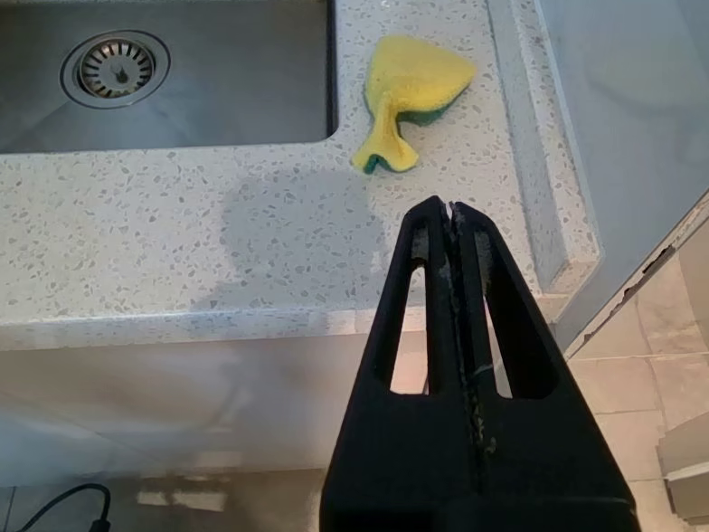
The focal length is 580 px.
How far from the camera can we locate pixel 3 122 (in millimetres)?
635

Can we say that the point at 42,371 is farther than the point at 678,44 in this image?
Yes

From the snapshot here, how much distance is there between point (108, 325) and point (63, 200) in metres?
0.08

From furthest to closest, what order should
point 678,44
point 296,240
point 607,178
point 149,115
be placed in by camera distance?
point 149,115, point 296,240, point 607,178, point 678,44

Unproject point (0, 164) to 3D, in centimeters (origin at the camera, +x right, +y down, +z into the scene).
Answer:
(-19.5, -5.6, 33.4)

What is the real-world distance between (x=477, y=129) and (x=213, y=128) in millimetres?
362

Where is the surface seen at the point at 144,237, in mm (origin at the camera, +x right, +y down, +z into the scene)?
(-109, -15, 313)

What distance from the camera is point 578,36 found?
0.28 metres

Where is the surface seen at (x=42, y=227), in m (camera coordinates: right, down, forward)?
(-0.163, -0.020, 0.317)

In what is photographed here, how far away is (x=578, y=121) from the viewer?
11.15 inches

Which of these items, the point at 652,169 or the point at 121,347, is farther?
the point at 121,347

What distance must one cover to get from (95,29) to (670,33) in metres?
0.67

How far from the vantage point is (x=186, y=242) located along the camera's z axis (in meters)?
0.31

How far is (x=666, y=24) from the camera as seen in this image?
20.2 centimetres

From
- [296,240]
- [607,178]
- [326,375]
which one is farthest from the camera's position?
[326,375]

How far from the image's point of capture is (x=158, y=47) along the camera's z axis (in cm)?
67.4

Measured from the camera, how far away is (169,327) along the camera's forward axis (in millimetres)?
301

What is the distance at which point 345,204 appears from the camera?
0.32 m

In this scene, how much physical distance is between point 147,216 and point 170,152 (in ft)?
0.14

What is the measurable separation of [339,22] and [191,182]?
0.15 metres

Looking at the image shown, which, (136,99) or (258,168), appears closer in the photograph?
(258,168)

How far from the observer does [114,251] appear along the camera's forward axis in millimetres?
310

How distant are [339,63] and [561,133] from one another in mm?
148
